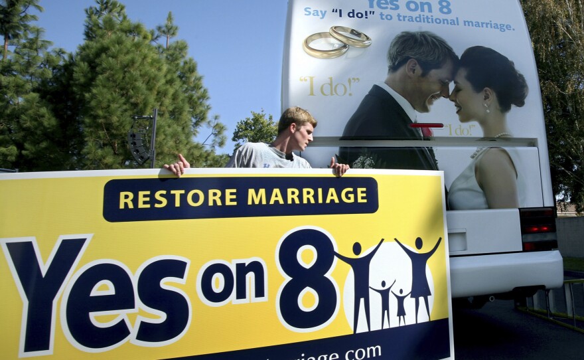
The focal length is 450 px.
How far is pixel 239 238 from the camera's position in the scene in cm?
188

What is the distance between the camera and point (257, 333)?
1.85 meters

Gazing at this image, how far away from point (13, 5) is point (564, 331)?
1938 cm

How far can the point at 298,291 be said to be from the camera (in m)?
1.93

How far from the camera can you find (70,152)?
13.2 m

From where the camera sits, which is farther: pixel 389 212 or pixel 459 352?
pixel 459 352

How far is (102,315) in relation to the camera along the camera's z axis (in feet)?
5.61

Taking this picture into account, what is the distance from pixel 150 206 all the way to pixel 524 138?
335 centimetres

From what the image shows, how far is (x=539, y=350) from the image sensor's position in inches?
176

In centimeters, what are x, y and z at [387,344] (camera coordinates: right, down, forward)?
(43, 74, 203)

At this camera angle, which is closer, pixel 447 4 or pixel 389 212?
pixel 389 212

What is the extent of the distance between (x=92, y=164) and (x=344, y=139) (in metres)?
10.4

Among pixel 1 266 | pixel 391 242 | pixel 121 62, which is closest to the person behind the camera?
pixel 1 266

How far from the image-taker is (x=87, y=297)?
1702 millimetres

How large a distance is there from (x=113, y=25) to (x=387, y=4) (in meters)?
12.9

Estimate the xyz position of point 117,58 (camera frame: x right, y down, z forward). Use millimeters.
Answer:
(-5179, -3587, 13258)

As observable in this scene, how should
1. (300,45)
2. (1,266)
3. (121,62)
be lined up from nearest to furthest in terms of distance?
(1,266) < (300,45) < (121,62)

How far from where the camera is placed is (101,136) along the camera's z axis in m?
12.6

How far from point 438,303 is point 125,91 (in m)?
12.7

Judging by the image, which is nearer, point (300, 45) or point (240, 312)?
point (240, 312)

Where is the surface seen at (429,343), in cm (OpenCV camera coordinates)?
(65, 77, 212)

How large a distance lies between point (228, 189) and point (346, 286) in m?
0.68

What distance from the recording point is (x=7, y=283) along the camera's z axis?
1623 millimetres
